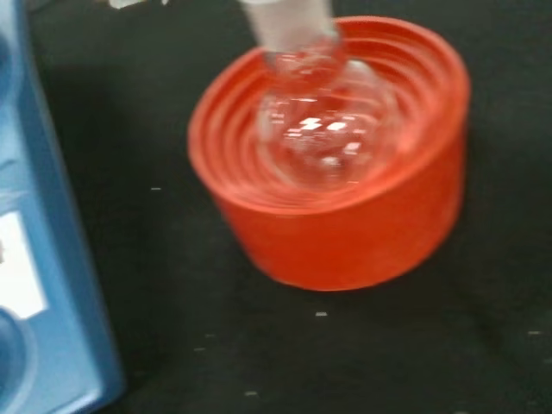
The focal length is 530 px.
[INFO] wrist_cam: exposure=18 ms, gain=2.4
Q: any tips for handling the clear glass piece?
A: Grip gently, it's fragile glass.
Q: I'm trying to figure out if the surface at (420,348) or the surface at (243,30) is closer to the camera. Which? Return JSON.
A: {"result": "surface at (420,348)"}
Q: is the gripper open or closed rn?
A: Can't tell, the gripper's fingers aren't clearly in view.
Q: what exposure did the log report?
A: 18 ms
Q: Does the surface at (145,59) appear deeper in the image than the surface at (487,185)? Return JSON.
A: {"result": true}
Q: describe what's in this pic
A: A clear round-bottomed glass flask sits in a red ribbed holder on a black surface, with part of a blue object at the left edge.
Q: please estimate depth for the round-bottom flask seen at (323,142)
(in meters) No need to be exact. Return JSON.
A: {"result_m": 0.18}
